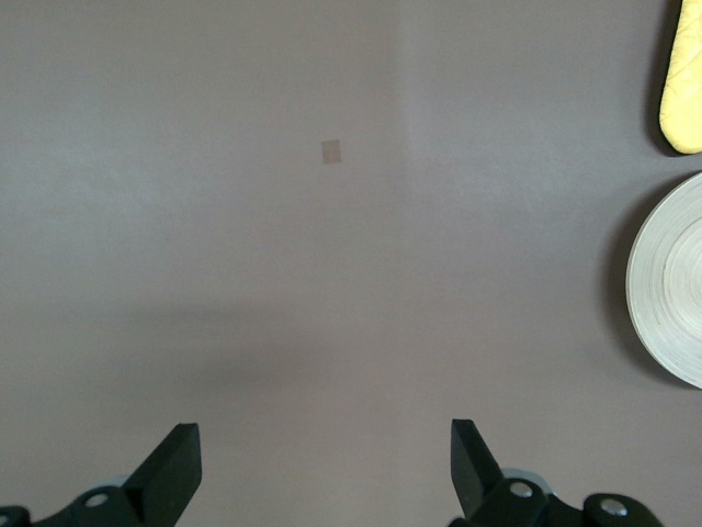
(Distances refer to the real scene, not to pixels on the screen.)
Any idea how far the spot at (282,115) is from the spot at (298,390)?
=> approximately 37.2 centimetres
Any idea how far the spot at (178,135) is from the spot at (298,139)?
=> approximately 16.2 centimetres
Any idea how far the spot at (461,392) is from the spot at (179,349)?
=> approximately 39.6 centimetres
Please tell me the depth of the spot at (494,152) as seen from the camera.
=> approximately 55.5 centimetres
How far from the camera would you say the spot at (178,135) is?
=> approximately 56.3 centimetres
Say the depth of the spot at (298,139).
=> approximately 55.9 centimetres
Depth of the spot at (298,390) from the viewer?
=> approximately 59.1 centimetres
